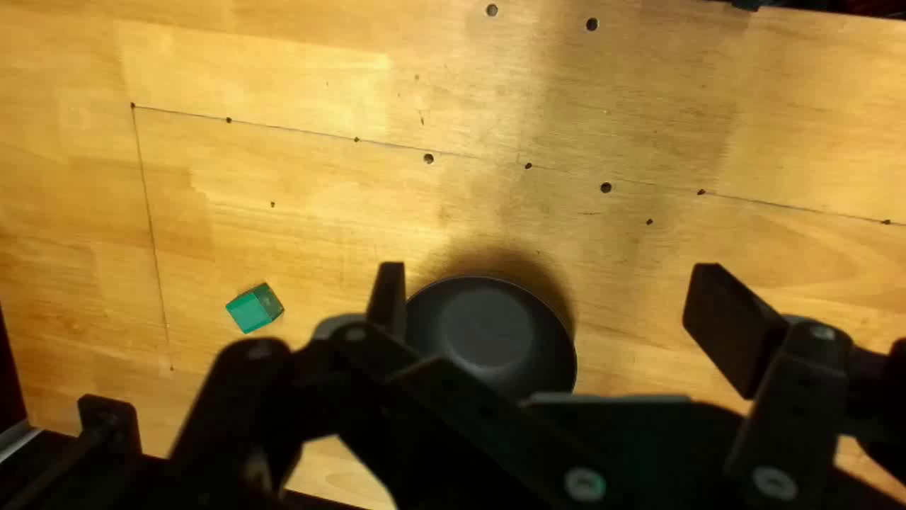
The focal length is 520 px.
width across the green block (cm): 5
the green block z-depth (cm): 56
